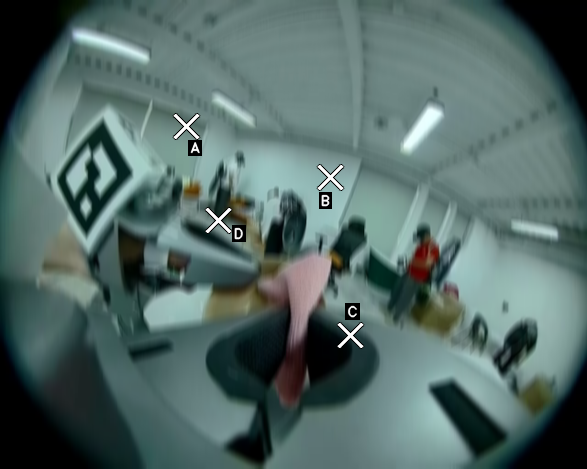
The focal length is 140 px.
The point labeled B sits 3.21 metres from the camera.
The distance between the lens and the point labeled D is 3.18 metres.
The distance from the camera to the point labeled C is 0.05 metres.
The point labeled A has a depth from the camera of 2.49 metres.
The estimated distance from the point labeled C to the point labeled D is 3.73 metres.
